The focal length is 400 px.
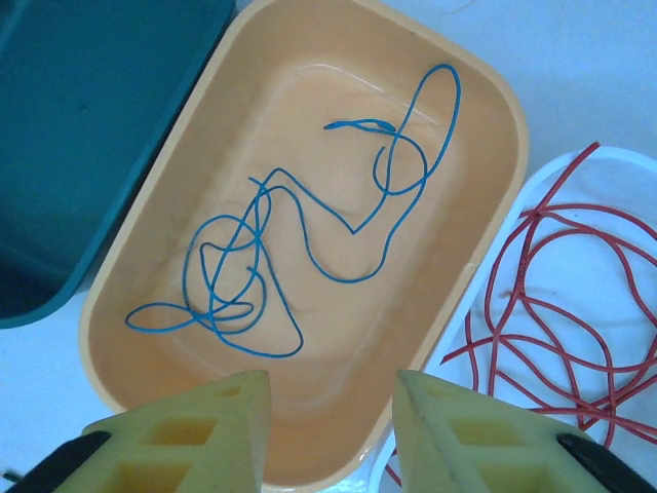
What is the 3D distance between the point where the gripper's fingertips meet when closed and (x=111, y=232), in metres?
0.158

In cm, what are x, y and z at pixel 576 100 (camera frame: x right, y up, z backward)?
(16.2, 9.5, -25.9)

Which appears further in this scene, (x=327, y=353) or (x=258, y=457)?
(x=327, y=353)

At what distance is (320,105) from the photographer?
0.256m

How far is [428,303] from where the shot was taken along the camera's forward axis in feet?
0.718

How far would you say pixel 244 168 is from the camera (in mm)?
258

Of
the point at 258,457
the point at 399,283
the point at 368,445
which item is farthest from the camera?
the point at 399,283

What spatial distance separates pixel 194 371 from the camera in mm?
258

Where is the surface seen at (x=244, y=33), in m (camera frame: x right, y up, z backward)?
(-0.041, 0.106, -0.199)

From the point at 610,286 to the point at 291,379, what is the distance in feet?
0.710

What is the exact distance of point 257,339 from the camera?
0.263 m

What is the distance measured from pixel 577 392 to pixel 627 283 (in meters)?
0.078

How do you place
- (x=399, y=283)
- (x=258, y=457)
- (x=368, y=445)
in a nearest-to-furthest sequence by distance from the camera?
(x=258, y=457), (x=368, y=445), (x=399, y=283)

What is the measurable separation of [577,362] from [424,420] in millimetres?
221

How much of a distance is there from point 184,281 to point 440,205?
6.75 inches

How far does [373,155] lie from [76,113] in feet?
0.637

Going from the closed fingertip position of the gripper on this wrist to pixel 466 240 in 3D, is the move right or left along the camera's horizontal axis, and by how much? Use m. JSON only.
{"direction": "right", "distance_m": 0.073}

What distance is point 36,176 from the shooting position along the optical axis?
0.857 ft

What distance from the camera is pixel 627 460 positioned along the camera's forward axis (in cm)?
26.0

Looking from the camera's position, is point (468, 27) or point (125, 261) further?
point (468, 27)

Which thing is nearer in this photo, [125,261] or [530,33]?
[125,261]

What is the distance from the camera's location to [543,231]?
0.259 m

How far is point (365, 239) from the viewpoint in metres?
0.259

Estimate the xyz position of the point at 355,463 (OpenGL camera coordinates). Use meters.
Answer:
(0.015, -0.109, -0.201)

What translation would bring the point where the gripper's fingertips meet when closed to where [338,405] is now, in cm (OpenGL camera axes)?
(0.6, -6.7, -16.2)

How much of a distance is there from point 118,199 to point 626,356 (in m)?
0.320

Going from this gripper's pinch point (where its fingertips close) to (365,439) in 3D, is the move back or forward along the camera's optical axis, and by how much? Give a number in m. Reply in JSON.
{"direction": "forward", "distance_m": 0.108}
